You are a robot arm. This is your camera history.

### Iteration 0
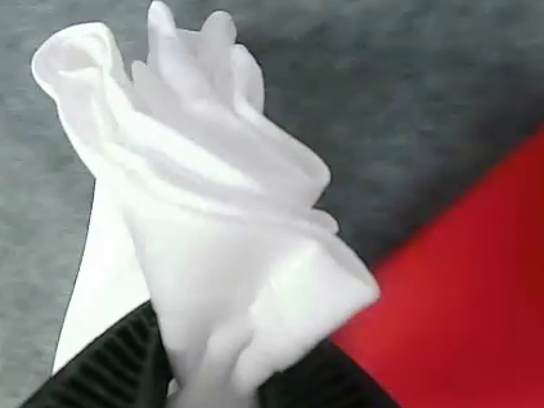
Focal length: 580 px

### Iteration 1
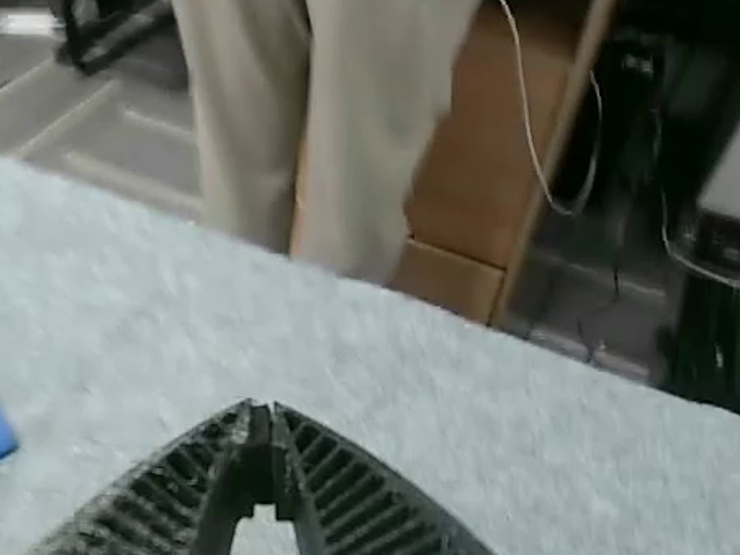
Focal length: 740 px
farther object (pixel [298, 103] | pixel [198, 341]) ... pixel [298, 103]
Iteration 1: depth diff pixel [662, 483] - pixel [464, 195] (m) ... -0.716
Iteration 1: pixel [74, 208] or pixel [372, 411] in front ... pixel [372, 411]
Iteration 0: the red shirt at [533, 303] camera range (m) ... 0.200
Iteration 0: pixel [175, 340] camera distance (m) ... 0.116
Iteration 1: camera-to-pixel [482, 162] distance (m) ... 1.120
